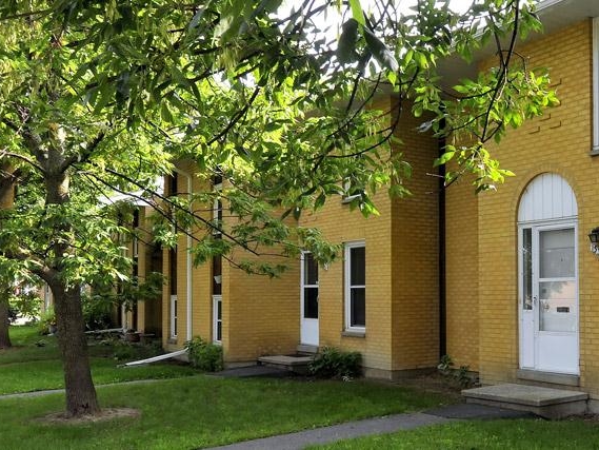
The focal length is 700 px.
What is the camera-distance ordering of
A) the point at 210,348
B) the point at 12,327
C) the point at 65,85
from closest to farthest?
the point at 65,85 < the point at 210,348 < the point at 12,327

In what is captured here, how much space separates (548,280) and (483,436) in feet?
9.78

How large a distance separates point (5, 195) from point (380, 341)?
517 inches

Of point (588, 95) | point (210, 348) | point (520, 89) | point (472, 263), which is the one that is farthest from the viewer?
point (210, 348)

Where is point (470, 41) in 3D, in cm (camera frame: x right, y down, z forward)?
(143, -153, 581)

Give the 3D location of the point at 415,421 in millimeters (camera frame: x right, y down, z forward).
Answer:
(1444, 2442, 8658)

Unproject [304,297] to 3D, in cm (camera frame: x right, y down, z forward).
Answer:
(12, 159, 1527)

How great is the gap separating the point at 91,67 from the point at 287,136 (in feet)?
9.74

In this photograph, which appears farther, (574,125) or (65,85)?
(574,125)

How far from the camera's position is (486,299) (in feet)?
33.6

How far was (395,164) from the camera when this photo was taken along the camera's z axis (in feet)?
20.5

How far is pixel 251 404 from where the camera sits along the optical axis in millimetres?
10315

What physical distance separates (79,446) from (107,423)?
4.01ft

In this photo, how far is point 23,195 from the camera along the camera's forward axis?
2188 cm

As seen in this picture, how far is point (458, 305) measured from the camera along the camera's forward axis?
12191mm

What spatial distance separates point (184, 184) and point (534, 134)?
33.6ft

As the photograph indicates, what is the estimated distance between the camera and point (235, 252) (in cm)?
1533

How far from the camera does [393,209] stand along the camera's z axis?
40.4 ft

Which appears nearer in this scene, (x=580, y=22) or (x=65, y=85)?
(x=65, y=85)

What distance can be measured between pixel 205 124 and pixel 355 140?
4.21 ft

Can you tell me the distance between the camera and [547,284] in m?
9.58

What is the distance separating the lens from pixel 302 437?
26.4 feet

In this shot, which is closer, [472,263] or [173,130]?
[173,130]
